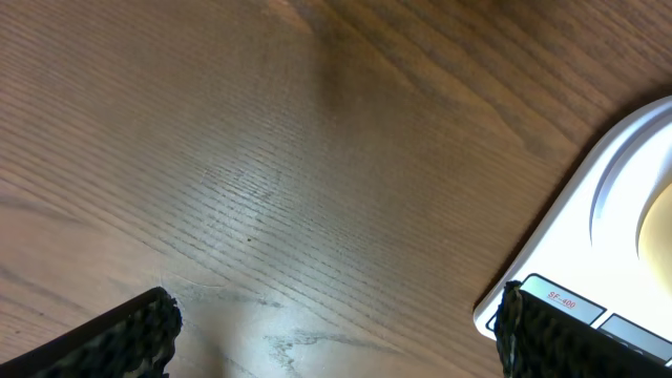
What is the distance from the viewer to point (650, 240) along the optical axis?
200mm

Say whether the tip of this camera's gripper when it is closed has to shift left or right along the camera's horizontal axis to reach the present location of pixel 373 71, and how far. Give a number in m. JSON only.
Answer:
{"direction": "right", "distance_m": 0.024}

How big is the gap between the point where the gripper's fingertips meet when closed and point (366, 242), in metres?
0.152

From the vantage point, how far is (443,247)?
9.78 inches

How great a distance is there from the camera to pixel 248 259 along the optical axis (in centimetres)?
24.7

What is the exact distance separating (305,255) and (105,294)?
152 millimetres

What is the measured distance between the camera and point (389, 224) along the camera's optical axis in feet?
0.798

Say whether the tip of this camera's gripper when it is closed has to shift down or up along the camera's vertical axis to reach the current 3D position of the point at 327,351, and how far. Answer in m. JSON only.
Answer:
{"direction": "down", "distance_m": 0.093}

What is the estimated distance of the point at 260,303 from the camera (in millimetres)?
256

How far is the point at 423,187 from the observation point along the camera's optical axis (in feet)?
0.779

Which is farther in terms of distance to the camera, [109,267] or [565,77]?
[109,267]

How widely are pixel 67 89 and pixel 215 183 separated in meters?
0.108

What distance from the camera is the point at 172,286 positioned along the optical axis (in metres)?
0.250

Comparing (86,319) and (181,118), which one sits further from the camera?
(86,319)

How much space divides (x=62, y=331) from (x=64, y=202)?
10.4 centimetres

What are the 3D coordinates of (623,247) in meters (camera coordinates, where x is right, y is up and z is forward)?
(0.182, -0.037, 0.215)

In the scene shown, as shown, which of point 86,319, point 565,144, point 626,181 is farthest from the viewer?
point 86,319

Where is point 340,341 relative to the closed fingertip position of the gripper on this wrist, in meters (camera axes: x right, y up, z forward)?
(0.003, -0.085, 0.171)

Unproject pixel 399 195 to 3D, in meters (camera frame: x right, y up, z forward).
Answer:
(0.043, -0.004, 0.238)

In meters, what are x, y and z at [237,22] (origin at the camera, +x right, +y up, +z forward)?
(-0.062, 0.103, 0.209)

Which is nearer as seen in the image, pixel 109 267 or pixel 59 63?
pixel 59 63

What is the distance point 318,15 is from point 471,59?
0.101 metres

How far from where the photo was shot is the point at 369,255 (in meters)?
0.249

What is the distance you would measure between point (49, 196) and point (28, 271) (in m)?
0.062

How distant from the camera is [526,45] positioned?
0.217 meters

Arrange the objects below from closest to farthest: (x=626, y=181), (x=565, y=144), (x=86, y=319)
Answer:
(x=626, y=181)
(x=565, y=144)
(x=86, y=319)

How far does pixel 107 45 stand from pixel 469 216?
0.865 feet
